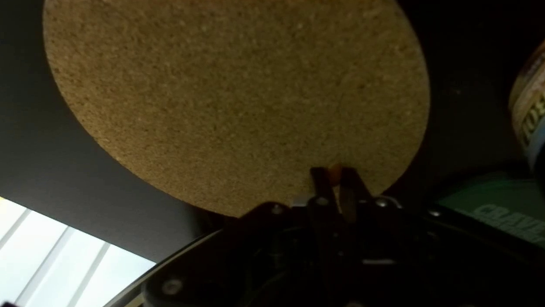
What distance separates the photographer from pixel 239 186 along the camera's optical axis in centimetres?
19.7

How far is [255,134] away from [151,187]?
0.12 metres

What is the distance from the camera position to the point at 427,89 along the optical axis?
0.403 feet

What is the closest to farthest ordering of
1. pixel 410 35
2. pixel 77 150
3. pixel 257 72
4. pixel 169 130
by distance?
pixel 410 35 → pixel 257 72 → pixel 169 130 → pixel 77 150

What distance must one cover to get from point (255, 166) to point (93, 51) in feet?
0.31

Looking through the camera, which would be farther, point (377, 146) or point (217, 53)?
point (377, 146)

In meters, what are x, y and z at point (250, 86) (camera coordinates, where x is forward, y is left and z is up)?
(0.137, 0.009, 0.028)

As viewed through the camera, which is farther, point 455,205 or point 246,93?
point 455,205

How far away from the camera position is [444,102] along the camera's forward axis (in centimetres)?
13.5

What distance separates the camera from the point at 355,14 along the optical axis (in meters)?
0.11

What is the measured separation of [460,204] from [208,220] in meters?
0.18

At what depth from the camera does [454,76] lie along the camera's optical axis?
0.12 metres

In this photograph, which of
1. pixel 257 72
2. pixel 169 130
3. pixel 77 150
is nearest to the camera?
pixel 257 72

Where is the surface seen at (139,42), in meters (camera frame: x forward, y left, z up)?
(0.132, 0.054, 0.045)

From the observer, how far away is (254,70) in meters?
0.13

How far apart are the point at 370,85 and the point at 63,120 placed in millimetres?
177

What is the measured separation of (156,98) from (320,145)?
8.2 cm

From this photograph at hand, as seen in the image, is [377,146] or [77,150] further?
[77,150]

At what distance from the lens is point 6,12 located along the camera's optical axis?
0.14 m

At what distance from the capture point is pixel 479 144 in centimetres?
14.8

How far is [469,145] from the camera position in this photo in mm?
150

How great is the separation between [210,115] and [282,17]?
6.2 centimetres

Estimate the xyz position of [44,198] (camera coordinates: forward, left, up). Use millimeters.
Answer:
(286, 203, -40)
